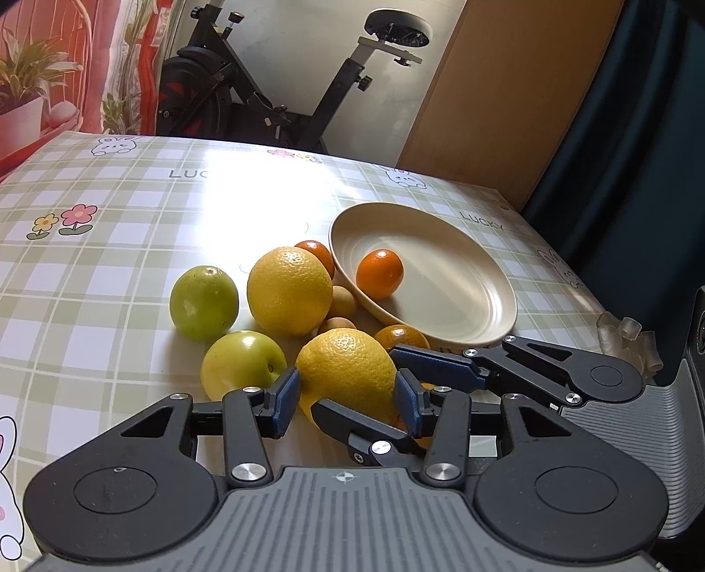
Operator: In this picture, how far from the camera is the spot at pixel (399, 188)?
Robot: 46.4cm
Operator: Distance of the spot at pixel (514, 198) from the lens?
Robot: 65.8cm
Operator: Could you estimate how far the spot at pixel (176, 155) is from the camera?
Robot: 35.8cm
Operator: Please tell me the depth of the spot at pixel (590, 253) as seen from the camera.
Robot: 49.6cm
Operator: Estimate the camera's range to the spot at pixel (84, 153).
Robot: 30.9cm
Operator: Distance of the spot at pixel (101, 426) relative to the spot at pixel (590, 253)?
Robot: 71.5cm
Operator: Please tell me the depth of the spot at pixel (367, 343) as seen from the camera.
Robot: 15.6cm
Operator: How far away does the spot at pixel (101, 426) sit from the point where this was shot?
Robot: 13.4cm
